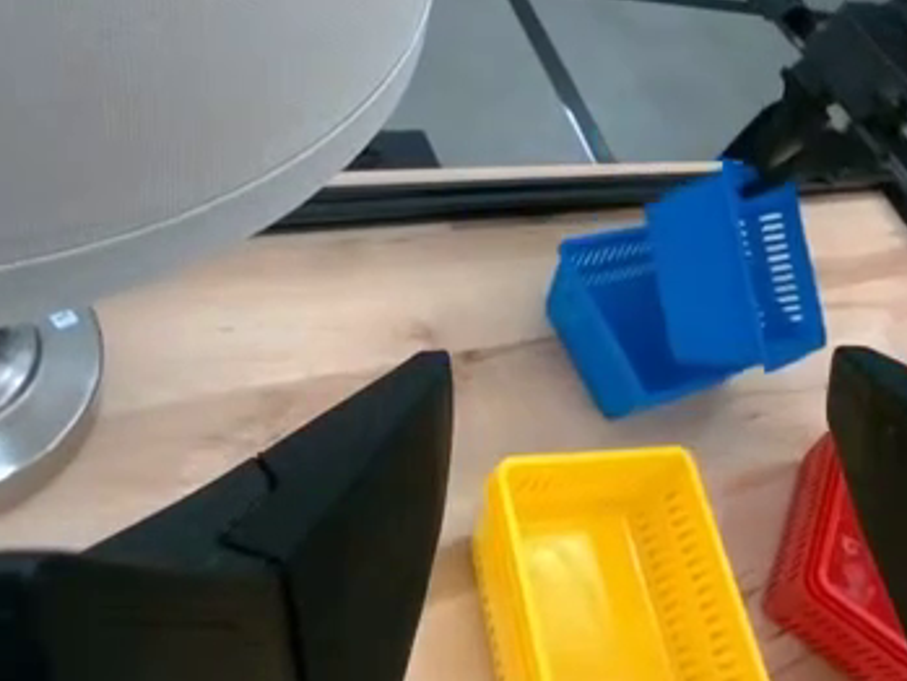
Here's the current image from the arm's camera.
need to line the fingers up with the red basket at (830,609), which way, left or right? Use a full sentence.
To line up with the red basket at (830,609), the gripper must shift right.

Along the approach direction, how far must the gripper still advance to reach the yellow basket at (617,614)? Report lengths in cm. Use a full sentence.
The forward offset of the yellow basket at (617,614) from the gripper's fingertips along the gripper's pointing direction is 25.0cm.

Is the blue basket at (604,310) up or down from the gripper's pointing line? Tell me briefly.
It's down in the gripper's frame.

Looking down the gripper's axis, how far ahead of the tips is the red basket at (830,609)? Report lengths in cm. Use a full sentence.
Counting only the direction the gripper points, the red basket at (830,609) is ahead of the jaw tips by 25.7cm.

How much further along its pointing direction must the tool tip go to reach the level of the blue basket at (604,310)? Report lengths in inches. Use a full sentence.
Only counting the approach direction, the blue basket at (604,310) is forward of the fingertip plane by 15.3in.

